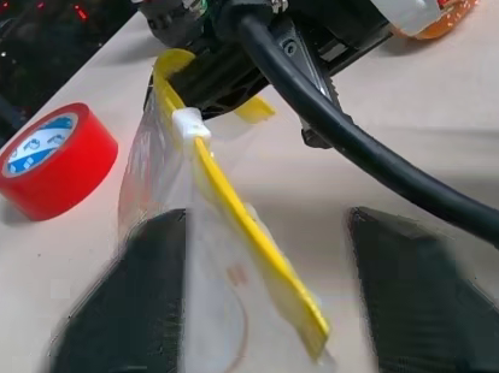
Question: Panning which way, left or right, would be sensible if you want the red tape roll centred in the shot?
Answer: left

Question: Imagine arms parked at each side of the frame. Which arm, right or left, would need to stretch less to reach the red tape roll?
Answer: left

